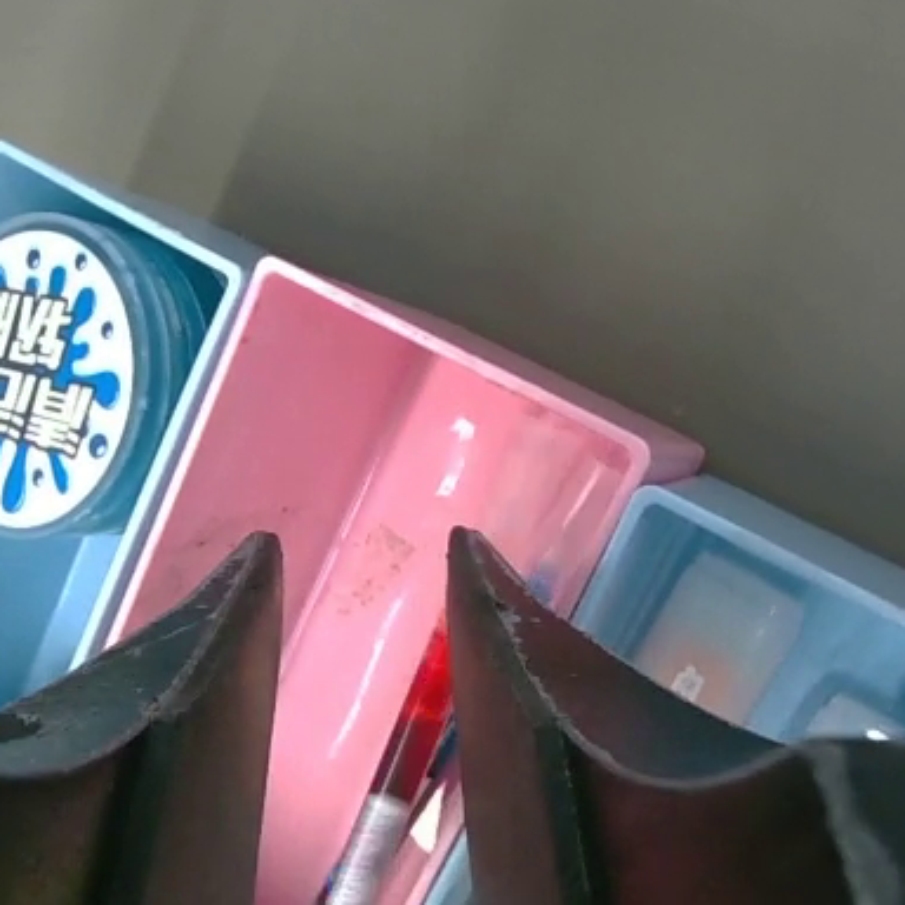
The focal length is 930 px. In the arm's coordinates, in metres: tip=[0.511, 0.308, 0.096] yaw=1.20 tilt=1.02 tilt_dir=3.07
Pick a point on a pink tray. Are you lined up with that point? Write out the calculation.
Pink tray: at (366, 430)
Spot straight below the gripper: (501, 537)
Error right in the image ≈ -0.030 m
Error up in the image ≈ 0.024 m
Image right, in the arm's axes = (cos(yaw), sin(yaw)) = (cos(1.20), sin(1.20)) = (0.362, 0.932)
Image up, in the arm's axes = (-sin(yaw), cos(yaw)) = (-0.932, 0.362)
Move = error right × image right + error up × image up = -0.030 × (0.362, 0.932) + 0.024 × (-0.932, 0.362) = (-0.033, -0.019) m
Goal = tip + move = (0.511, 0.308) + (-0.033, -0.019) = (0.478, 0.289) m
Distance to move = √((-0.033)² + (-0.019)²) = 0.038 m
Lined up (within 0.02 m)? 0.038 ≥ 0.02, so no
